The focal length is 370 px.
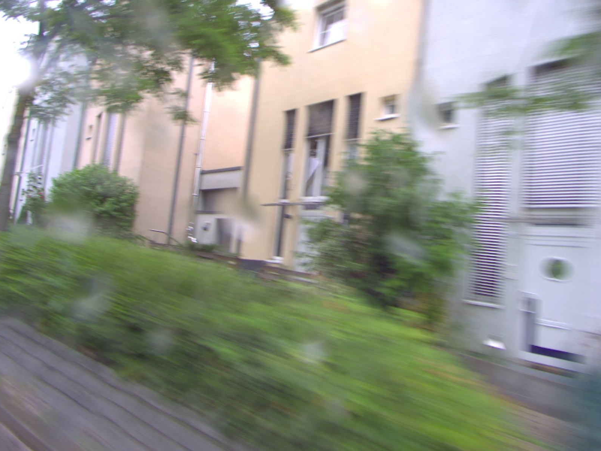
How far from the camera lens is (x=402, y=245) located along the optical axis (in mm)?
6264

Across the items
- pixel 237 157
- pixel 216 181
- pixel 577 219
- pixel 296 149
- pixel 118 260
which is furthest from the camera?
pixel 237 157

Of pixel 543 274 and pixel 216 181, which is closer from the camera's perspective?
pixel 543 274

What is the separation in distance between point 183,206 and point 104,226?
8.46ft

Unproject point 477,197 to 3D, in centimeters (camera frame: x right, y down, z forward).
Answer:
(332, -50, 683)

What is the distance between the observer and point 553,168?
19.9 feet

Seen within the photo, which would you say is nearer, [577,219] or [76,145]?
[577,219]

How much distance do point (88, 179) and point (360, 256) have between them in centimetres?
828

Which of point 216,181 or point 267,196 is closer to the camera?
point 267,196

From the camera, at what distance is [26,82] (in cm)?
589

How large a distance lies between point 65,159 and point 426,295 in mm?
14665

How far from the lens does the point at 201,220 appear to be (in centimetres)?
1256

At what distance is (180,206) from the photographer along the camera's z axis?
12614 mm

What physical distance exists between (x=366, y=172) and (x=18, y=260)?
4.59 meters

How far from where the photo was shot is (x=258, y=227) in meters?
10.5

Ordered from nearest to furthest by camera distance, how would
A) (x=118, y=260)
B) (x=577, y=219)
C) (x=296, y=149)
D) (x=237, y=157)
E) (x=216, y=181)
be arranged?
(x=118, y=260), (x=577, y=219), (x=296, y=149), (x=216, y=181), (x=237, y=157)

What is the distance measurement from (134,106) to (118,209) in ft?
19.2

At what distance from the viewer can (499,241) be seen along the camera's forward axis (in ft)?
21.1

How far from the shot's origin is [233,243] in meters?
11.3

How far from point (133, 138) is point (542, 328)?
473 inches

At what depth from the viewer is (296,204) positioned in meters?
9.70

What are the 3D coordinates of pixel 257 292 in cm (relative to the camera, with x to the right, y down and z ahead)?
(-99, 153, 872)

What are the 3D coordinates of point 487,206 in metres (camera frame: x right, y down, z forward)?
(3.42, -0.34, 6.65)
